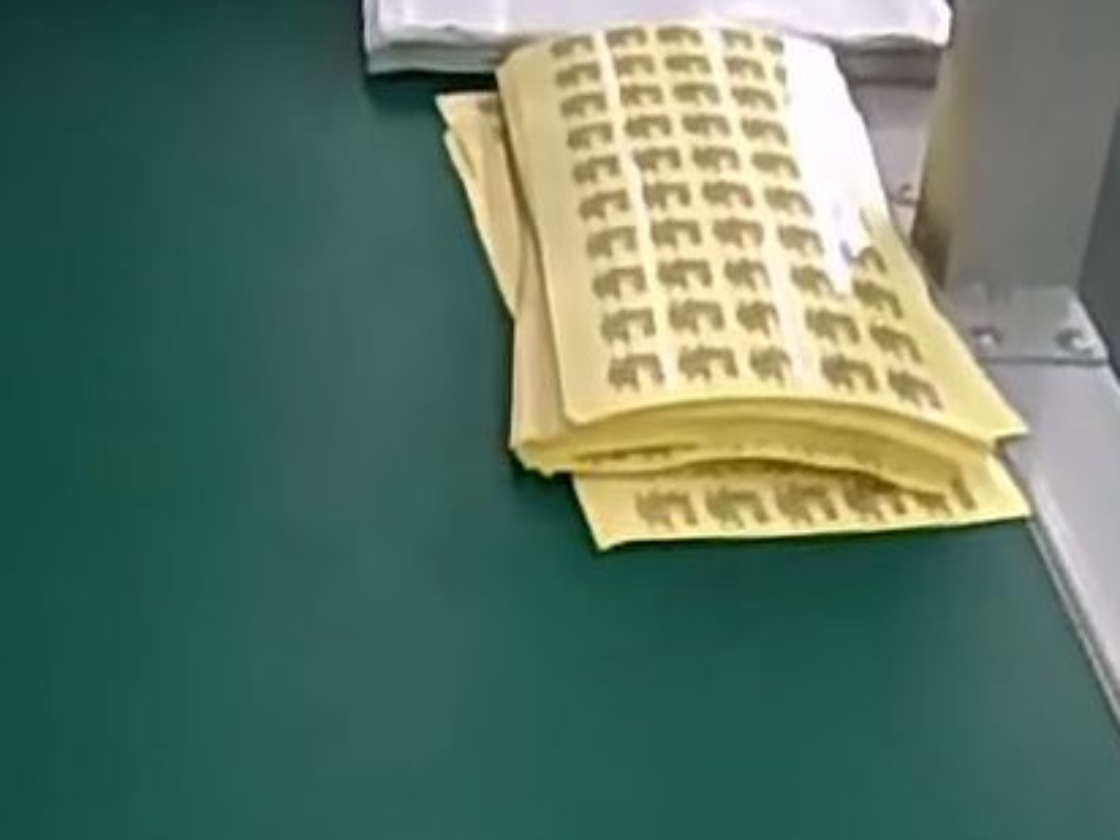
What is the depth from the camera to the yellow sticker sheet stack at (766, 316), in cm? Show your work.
Opposite edges: (508, 413), (1020, 417)
True span across the line of sight ≈ 14.3 cm
Apparent span = √((1020 - 508)² + (417 - 413)²) = 512 px
Focal length ≈ 2140 px
Depth = focal length × true span / apparent span = 2140 × 14.3 / 512 = 59.8 cm
